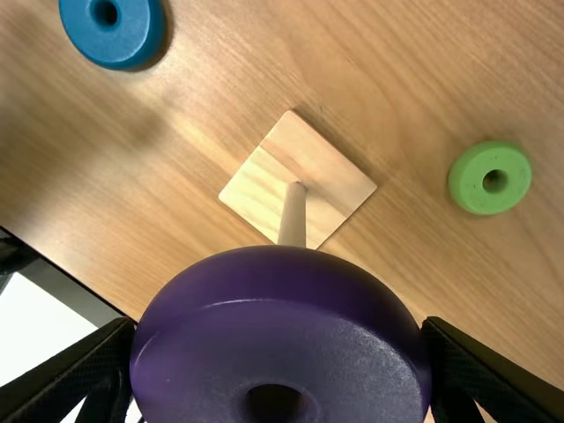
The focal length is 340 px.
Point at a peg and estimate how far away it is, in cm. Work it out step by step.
Position in the image: (293, 216)
Edges: (282, 214), (305, 214)
Apparent size = 305 - 282 = 23 px
Physical size: about 1.3 cm
Depth = focal length * physical size / apparent size = 340 * 1.3 / 23 = 19.2 cm
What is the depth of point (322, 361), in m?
0.074
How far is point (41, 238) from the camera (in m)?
0.303
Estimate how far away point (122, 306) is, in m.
0.322
